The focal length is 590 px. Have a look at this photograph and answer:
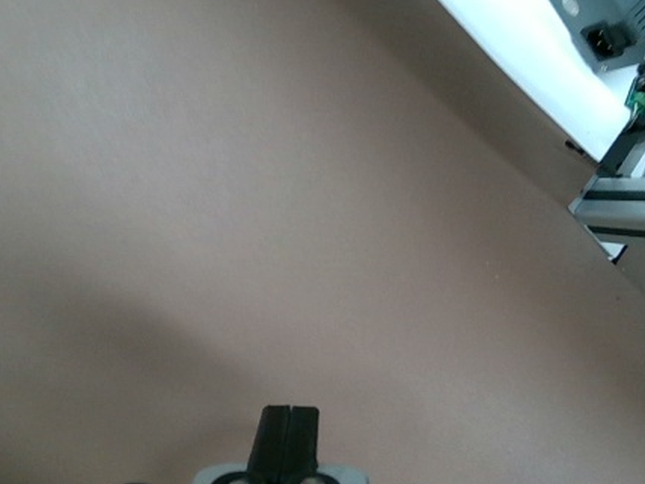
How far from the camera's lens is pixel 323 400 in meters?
0.415

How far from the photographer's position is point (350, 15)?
0.397m

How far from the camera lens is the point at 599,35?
43.6cm

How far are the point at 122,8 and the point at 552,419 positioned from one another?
1.442 ft

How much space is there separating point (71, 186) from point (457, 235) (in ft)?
0.877

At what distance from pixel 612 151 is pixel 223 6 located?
1.110 ft

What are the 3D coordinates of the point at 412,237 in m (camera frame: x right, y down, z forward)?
(0.065, -0.003, 0.424)

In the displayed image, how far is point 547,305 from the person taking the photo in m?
0.464

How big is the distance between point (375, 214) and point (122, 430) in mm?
219

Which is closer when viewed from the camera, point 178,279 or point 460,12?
point 178,279

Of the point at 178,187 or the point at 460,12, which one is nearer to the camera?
the point at 178,187

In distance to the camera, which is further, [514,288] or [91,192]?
[514,288]

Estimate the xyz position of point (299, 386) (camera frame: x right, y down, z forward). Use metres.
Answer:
(-0.016, 0.100, 0.408)

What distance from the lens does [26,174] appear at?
1.136ft

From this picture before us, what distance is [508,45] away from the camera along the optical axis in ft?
1.452

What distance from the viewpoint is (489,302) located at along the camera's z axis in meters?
0.448

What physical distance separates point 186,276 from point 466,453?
0.833 ft

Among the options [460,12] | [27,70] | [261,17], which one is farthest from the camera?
[460,12]

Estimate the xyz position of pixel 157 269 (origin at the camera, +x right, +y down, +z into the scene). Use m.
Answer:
(-0.105, 0.017, 0.373)

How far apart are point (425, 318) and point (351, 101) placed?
167mm

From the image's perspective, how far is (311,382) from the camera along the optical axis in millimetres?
411

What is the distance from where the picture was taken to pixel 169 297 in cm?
37.7

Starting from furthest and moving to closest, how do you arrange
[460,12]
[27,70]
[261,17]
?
[460,12], [261,17], [27,70]
